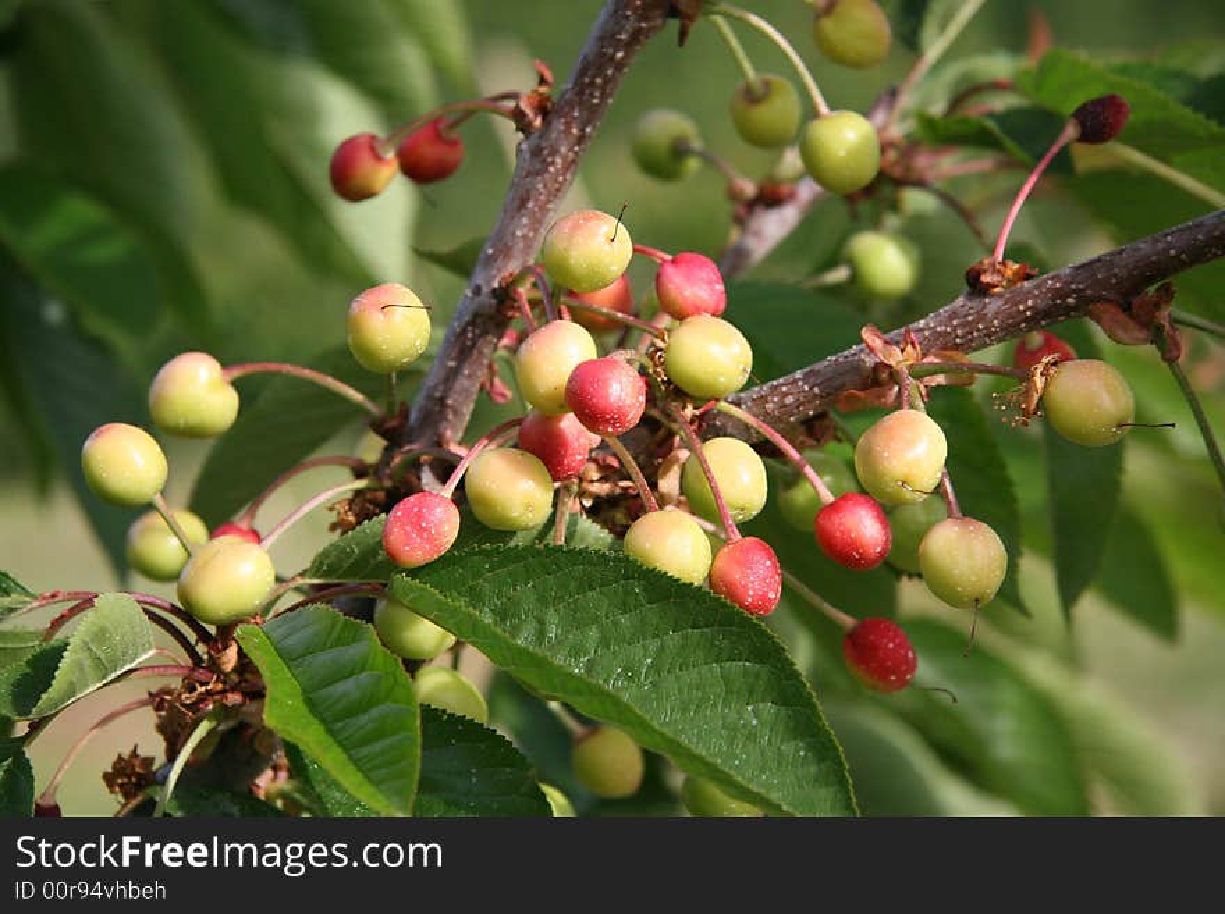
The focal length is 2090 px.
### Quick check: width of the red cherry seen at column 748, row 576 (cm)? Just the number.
1.0

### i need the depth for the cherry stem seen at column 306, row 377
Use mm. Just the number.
375

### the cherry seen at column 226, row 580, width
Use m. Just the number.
0.015

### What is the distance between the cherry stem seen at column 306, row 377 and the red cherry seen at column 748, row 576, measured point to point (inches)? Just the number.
4.1

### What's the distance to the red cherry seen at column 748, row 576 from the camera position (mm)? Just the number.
311

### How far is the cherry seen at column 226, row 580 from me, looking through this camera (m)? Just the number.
0.313

